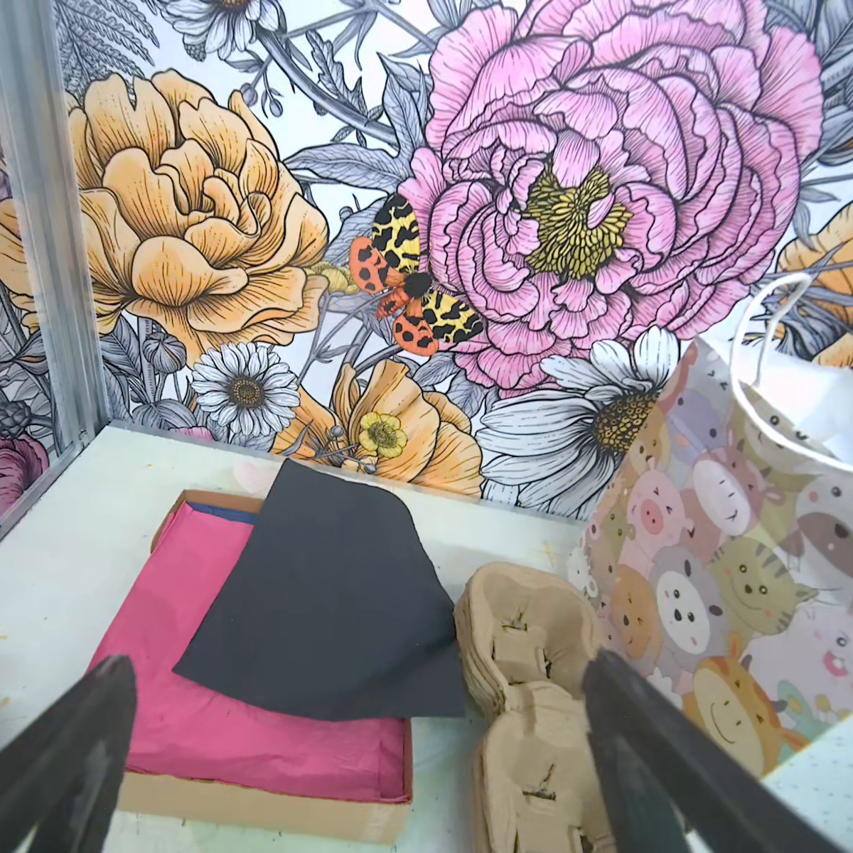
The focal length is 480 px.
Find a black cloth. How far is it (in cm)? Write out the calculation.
Location: (325, 637)
Edge pixels: (310, 717), (381, 489)
Size in the image = sqrt((381 - 310)^2 + (717 - 489)^2) = 239 px
True size ≈ 18.4 cm
Depth = focal length * true size / size in the image = 480 * 18.4 / 239 = 37.0 cm
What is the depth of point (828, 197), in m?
0.40
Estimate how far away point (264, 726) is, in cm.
30.9
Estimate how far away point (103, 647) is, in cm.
31.1
